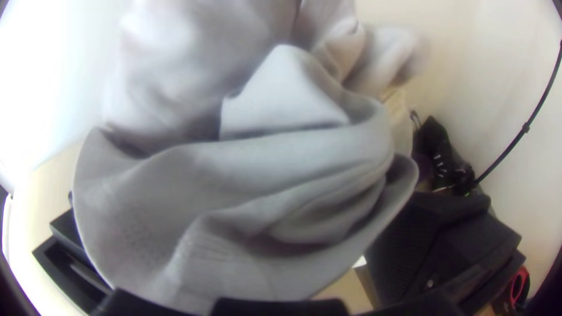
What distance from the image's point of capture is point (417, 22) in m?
0.570

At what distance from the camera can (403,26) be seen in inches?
22.47

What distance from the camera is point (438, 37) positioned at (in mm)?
647

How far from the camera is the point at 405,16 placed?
21.30 inches

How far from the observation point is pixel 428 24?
587mm

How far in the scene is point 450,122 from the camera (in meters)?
1.088

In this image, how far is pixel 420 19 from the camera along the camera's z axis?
56.4 cm
